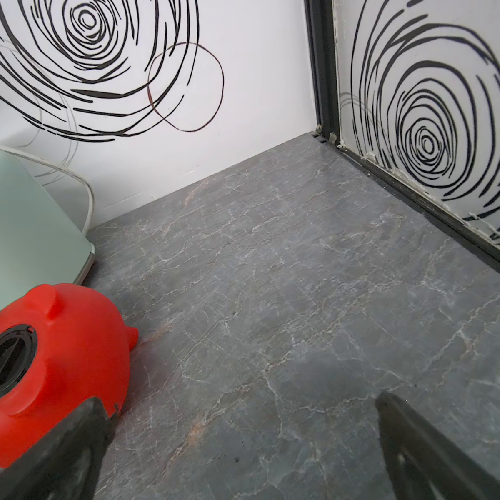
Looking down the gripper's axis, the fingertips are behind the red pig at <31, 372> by 0.053 m.
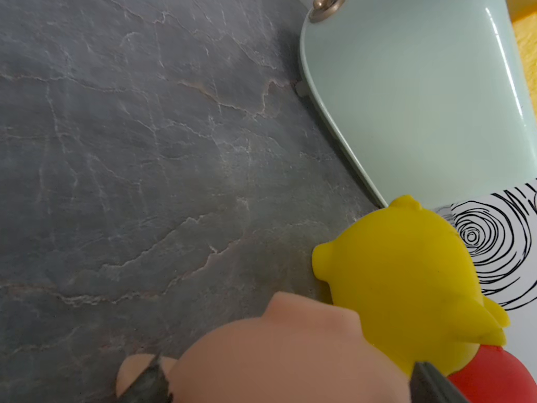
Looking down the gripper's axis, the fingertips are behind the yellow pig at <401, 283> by 0.105 m.
